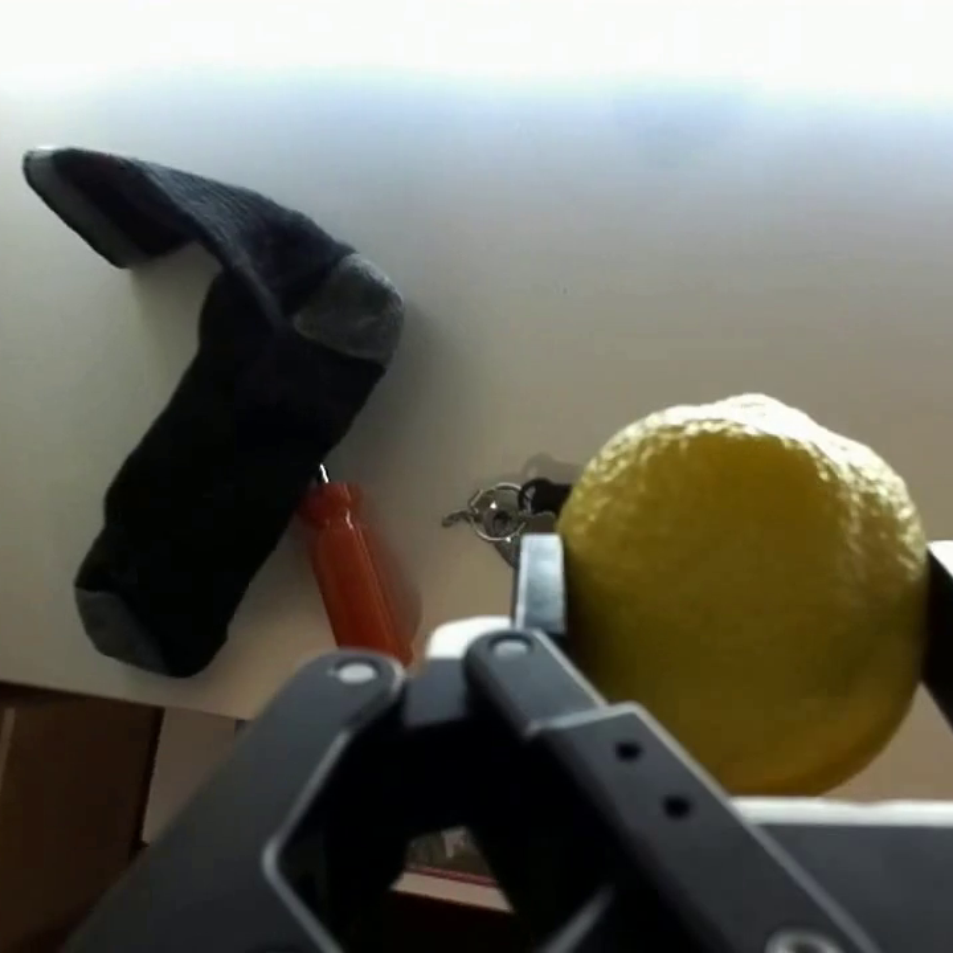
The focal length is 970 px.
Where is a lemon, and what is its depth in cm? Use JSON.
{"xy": [740, 531], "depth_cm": 14.6}
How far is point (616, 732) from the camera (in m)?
0.098
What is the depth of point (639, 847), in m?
0.082
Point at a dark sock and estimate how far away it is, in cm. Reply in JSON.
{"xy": [299, 326], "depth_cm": 42.2}
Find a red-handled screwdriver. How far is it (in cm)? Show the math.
Location: (346, 551)
Edge pixels: (317, 579), (385, 558)
Apparent span = √((385 − 317)² + (579 − 558)²) = 71 px
True span ≈ 3.0 cm
Distance = focal length × true span / apparent span = 970 × 3.0 / 71 = 41.0 cm
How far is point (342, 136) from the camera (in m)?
0.474
